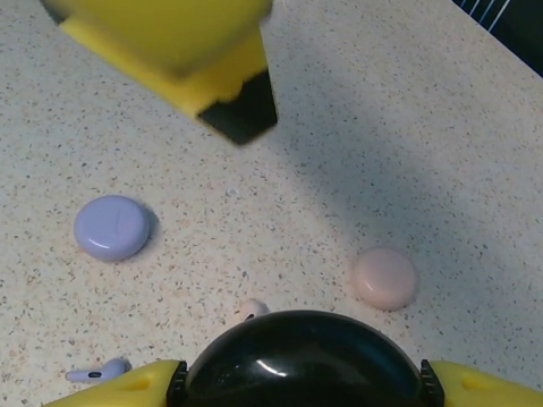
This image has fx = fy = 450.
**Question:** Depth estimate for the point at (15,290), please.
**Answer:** About 296 mm

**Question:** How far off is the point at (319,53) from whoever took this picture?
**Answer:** About 483 mm

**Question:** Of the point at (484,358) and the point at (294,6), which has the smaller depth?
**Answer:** The point at (484,358)

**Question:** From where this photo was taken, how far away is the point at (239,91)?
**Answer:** About 116 mm

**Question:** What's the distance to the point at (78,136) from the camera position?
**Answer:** About 375 mm

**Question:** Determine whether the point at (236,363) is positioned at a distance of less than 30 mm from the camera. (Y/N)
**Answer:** N

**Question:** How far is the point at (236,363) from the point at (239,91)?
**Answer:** About 70 mm

